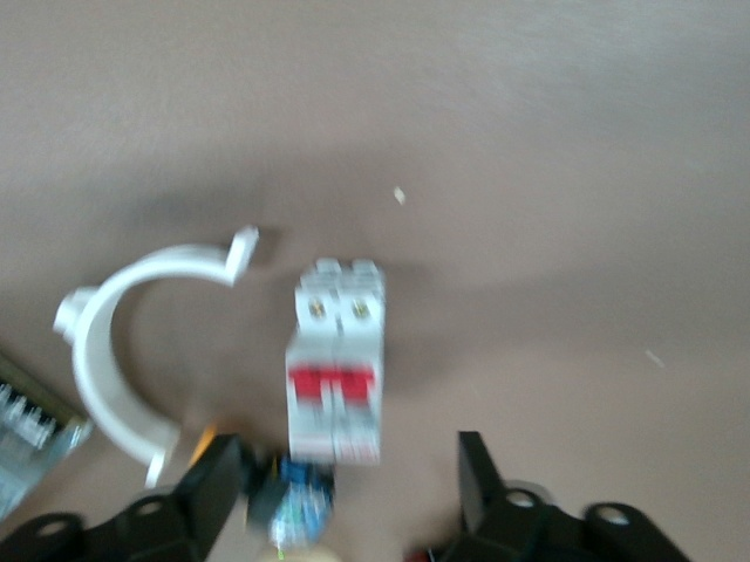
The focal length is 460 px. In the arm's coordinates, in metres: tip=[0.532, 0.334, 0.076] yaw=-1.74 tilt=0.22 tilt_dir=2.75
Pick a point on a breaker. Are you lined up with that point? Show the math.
Breaker: at (334, 351)
Where the gripper would land: (351, 424)
Gap right in the image ≈ -0.007 m
Gap up in the image ≈ 0.027 m
Image right, in the arm's axes = (cos(yaw), sin(yaw)) = (cos(-1.74), sin(-1.74)) = (-0.168, -0.986)
Image up, in the arm's axes = (-sin(yaw), cos(yaw)) = (0.986, -0.168)
Move = gap right * image right + gap up * image up = -0.007 * (-0.168, -0.986) + 0.027 * (0.986, -0.168) = (0.028, 0.002) m
New position = tip + move = (0.532, 0.334) + (0.028, 0.002) = (0.560, 0.336) m
Distance to move = sqrt(0.028^2 + 0.002^2) = 0.028 m
Lined up (within 0.02 m)? 0.028 >= 0.02, so no
